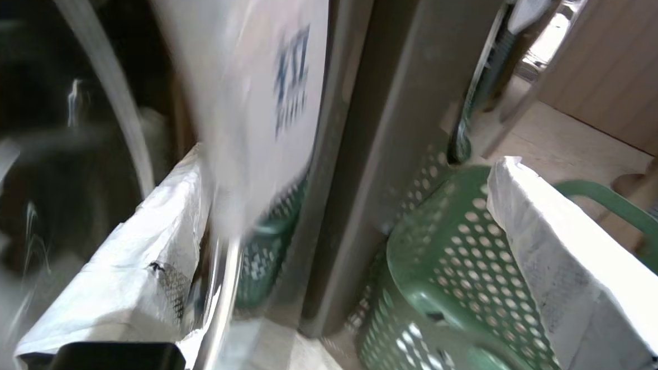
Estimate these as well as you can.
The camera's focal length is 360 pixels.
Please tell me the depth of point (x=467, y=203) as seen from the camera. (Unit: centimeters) 54.1 cm
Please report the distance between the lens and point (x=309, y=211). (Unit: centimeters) 32.1 cm
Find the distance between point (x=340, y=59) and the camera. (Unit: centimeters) 21.8 cm
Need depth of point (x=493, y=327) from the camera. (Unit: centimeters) 60.4 cm
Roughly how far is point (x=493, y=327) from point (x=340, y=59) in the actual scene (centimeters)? 56.1 cm
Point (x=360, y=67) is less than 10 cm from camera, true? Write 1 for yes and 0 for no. 0
